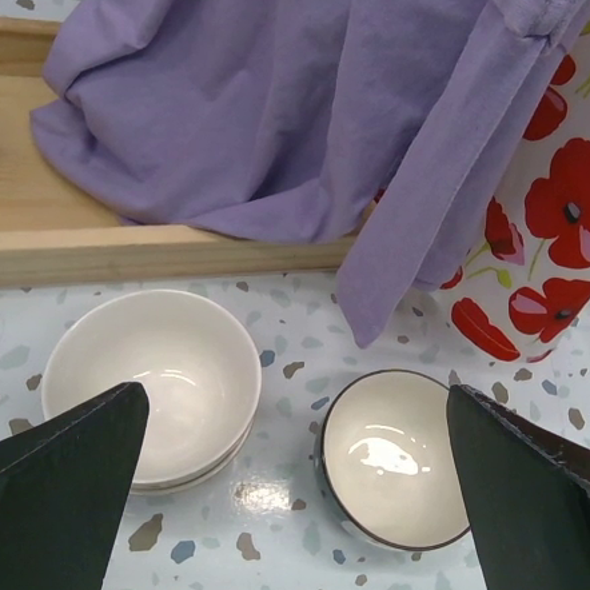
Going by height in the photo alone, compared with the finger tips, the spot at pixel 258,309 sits higher.
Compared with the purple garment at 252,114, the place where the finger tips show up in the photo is lower.
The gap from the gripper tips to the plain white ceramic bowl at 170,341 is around 20.5 cm.
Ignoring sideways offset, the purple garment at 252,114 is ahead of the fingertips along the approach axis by 26.5 cm.
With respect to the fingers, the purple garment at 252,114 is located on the left.
